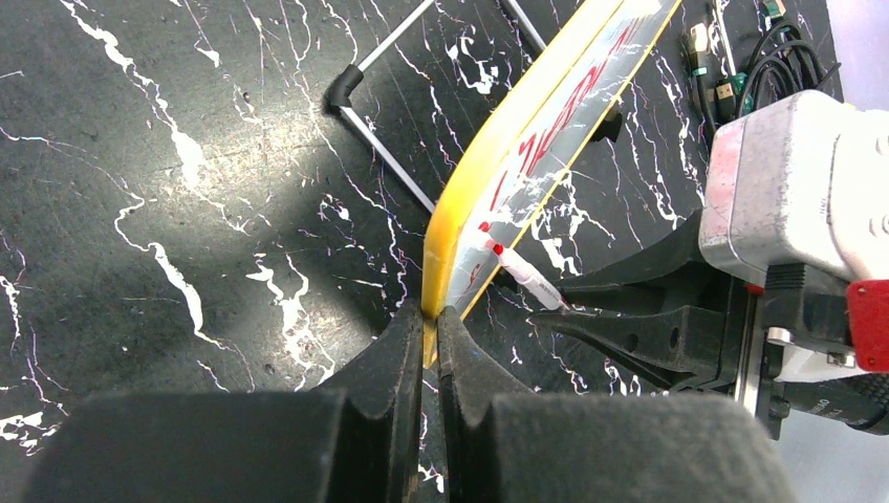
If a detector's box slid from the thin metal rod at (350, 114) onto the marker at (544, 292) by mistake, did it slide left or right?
Right
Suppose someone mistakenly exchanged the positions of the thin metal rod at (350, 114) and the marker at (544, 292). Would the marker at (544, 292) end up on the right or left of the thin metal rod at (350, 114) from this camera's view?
Left
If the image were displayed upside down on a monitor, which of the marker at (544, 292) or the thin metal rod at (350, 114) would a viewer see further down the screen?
The thin metal rod
